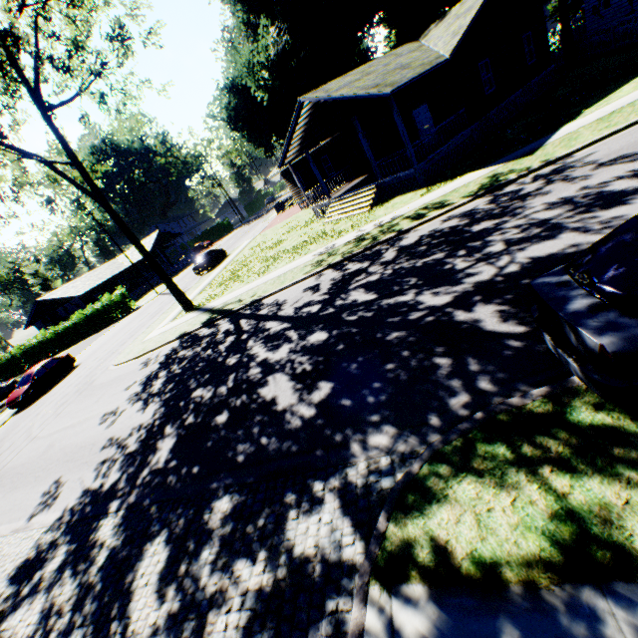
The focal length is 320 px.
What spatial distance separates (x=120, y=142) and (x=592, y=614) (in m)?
98.9

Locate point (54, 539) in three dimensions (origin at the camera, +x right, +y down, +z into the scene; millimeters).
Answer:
(-5749, 4797, 6930)

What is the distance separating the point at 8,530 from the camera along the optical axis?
8336 mm

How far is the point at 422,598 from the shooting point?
298cm

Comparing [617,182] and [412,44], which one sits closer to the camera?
[617,182]

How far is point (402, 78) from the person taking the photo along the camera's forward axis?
14.4m

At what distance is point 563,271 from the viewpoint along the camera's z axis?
4.04 m

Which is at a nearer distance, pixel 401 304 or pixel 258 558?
pixel 258 558

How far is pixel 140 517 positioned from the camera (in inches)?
239

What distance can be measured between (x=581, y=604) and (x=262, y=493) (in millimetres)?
3953

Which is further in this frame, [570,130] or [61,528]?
[570,130]

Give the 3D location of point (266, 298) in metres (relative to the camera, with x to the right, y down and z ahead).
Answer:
(-2.30, -0.90, 14.04)

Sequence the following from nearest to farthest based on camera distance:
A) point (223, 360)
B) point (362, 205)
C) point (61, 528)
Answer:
point (61, 528), point (223, 360), point (362, 205)

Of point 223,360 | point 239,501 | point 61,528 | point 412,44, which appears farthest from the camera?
point 412,44

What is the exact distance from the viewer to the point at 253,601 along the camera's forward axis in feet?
12.3

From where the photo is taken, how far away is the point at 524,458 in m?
3.53

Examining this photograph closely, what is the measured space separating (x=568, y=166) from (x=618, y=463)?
32.1 ft

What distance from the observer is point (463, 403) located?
4594 mm

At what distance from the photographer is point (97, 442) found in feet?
33.7

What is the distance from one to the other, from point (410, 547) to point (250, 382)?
574 cm

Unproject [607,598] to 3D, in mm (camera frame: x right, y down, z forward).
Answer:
(2205, 2137, 2438)

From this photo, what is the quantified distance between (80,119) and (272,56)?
63.7 ft

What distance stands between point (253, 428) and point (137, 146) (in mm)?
93592
